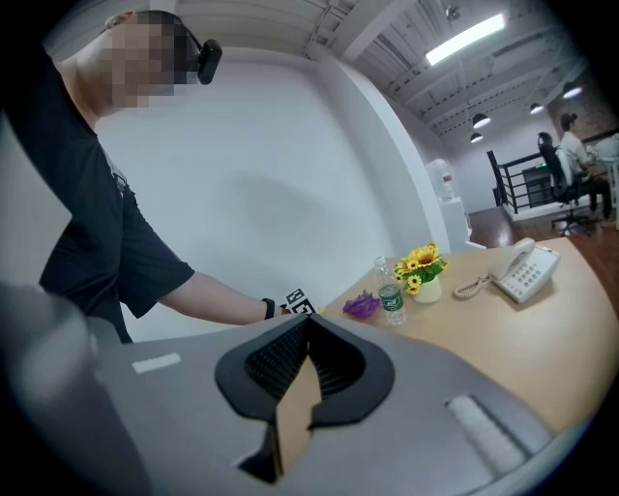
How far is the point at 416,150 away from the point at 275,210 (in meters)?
1.371

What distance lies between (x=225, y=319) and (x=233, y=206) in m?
0.449

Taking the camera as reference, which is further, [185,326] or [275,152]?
[275,152]

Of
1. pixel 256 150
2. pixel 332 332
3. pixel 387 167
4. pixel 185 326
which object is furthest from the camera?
pixel 387 167

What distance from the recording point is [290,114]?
2.448 ft

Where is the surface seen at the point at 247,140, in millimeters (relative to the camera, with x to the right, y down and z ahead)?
(-319, -523, 611)

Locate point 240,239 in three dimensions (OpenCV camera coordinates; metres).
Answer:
(-0.287, -0.021, 0.563)

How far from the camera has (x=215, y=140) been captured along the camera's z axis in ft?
1.769

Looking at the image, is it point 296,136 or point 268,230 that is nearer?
point 268,230

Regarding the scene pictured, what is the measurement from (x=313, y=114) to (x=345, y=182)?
22.23 inches

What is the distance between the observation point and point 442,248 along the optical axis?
3.138 ft

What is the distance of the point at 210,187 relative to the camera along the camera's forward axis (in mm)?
524

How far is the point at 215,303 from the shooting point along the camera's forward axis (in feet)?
0.914

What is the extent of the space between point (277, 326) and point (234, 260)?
1.774 feet

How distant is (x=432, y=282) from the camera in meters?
0.377

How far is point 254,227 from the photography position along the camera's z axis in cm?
59.5

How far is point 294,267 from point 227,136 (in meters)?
0.731

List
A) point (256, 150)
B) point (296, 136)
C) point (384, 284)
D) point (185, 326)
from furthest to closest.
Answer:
point (296, 136)
point (256, 150)
point (185, 326)
point (384, 284)

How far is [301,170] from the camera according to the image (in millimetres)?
730

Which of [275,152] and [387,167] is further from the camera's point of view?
[387,167]

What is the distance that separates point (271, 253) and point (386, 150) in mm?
1042

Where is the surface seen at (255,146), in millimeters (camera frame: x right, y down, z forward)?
(-275, -493, 630)

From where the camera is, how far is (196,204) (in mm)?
494
